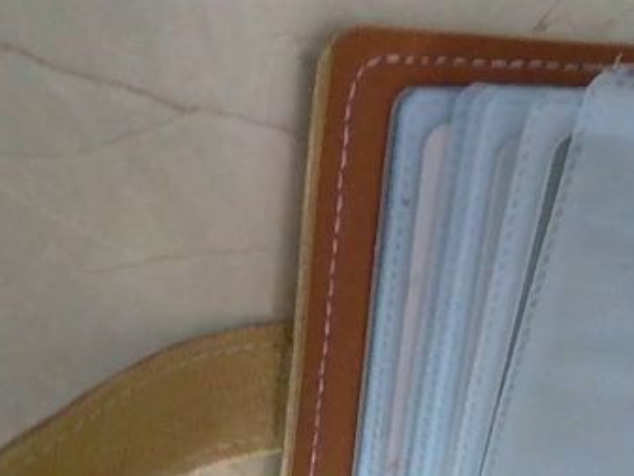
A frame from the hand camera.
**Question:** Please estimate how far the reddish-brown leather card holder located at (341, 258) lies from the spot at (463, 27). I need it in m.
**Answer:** 0.04 metres.

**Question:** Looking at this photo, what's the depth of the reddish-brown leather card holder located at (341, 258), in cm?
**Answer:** 10 centimetres.

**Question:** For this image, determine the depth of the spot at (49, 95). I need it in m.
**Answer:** 0.08 metres.

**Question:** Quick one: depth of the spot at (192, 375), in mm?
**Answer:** 100 millimetres.

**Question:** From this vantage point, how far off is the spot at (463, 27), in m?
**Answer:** 0.10 metres.

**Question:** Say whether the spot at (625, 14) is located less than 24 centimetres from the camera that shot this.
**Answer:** Yes.

